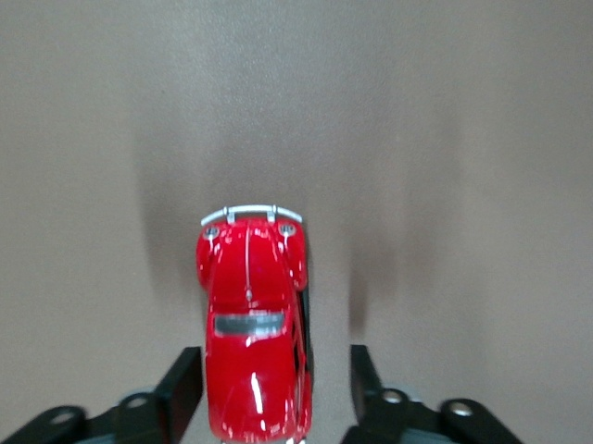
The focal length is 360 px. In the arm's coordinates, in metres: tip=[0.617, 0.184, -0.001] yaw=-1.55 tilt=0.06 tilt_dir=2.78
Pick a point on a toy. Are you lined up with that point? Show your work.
Toy: pixel (250, 254)
Where the gripper would land: (276, 361)
Offset right in the picture ≈ -0.007 m
Offset up in the picture ≈ 0.054 m
Picture right, in the arm's axes = (cos(yaw), sin(yaw)) = (cos(-1.55), sin(-1.55)) = (0.021, -1.000)
Picture up, in the arm's axes = (-sin(yaw), cos(yaw)) = (1.000, 0.021)
Move = offset right × picture right + offset up × picture up = -0.007 × (0.021, -1.000) + 0.054 × (1.000, 0.021) = (0.054, 0.008) m
Target = tip + move = (0.617, 0.184) + (0.054, 0.008) = (0.671, 0.192) m
Length of the move = √(0.054² + 0.008²) = 0.055 m
Lined up (within 0.02 m)? 0.055 ≥ 0.02, so no
